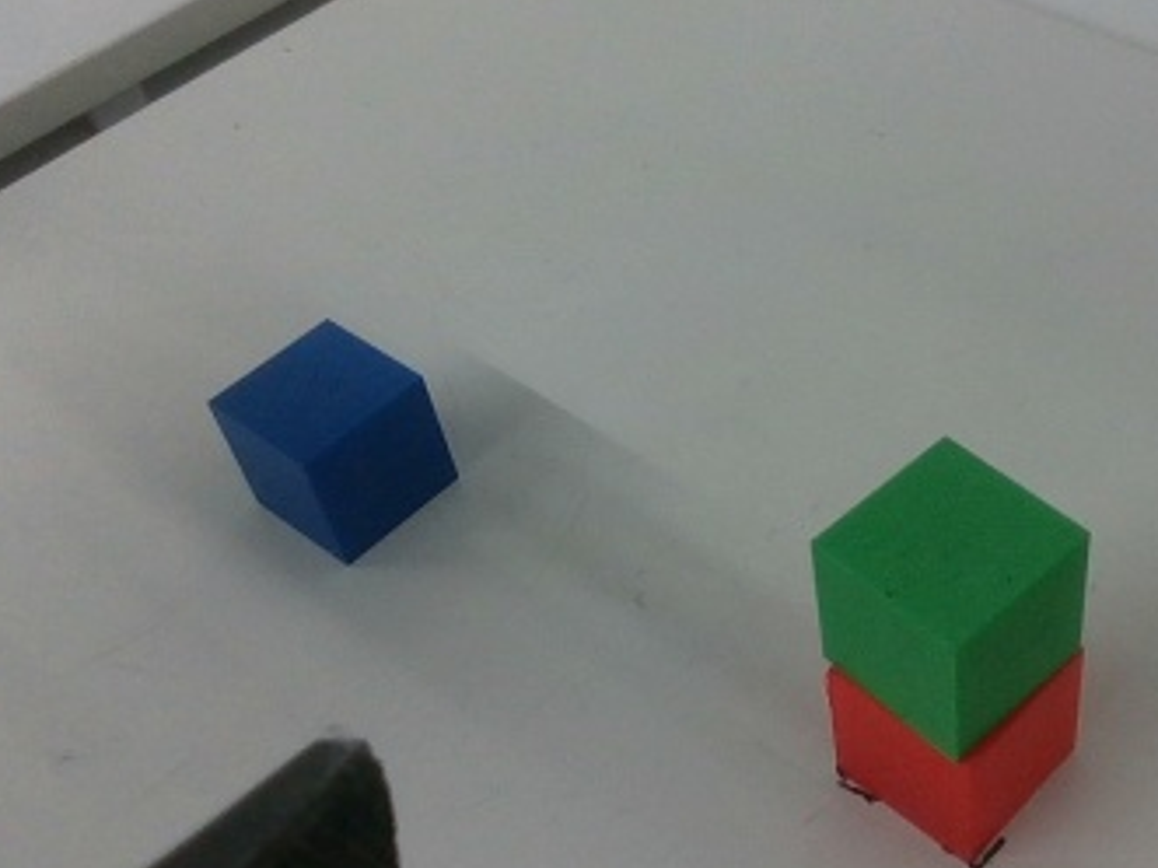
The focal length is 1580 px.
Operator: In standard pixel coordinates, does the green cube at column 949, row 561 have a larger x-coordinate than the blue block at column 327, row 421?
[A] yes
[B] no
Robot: A
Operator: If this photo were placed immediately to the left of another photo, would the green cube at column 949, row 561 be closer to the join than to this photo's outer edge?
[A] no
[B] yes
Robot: B
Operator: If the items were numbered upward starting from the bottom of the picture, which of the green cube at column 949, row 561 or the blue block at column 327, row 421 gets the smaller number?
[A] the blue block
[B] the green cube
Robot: B
